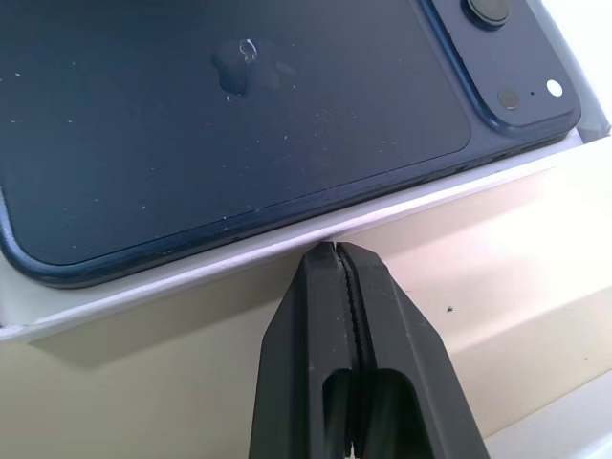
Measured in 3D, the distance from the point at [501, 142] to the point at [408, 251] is 4.1 cm.
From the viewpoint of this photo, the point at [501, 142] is 10.6 cm away.
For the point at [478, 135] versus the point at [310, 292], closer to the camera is the point at [310, 292].
